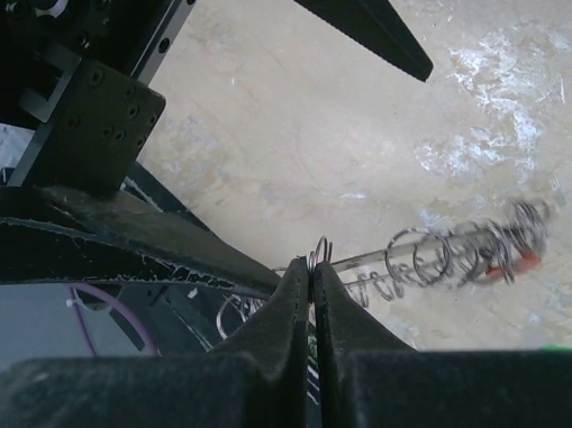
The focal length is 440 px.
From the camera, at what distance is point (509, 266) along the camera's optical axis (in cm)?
33.0

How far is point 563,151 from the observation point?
320 mm

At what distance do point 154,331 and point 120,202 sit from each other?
37.6 cm

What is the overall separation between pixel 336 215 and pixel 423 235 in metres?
0.08

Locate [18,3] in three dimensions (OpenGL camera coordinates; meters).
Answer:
(-0.067, 0.052, -0.113)

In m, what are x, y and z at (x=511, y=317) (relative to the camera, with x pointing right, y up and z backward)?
(0.173, -0.079, -0.325)

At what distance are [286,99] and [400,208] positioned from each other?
0.17 m

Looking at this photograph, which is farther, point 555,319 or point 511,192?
point 511,192

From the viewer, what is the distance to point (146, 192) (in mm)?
534

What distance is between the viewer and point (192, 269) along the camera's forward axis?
0.13 m

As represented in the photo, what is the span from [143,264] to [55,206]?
0.090ft

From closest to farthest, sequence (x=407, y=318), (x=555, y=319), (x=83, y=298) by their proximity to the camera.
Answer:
(x=555, y=319), (x=407, y=318), (x=83, y=298)

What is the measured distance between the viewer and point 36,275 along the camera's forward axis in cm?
11.3

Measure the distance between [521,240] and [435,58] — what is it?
0.565 ft

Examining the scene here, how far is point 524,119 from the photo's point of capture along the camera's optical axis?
0.34m

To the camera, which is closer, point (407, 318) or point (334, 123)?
point (407, 318)

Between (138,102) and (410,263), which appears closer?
(138,102)

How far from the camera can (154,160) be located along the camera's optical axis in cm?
53.3

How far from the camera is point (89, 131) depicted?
14.0 cm

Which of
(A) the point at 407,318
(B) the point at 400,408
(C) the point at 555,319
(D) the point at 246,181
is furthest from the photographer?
(D) the point at 246,181

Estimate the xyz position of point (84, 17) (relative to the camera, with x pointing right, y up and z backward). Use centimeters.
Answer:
(-5.9, 5.8, -13.2)

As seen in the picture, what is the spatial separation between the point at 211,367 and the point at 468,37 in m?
0.40

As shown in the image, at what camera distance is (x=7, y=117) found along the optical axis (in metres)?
0.13
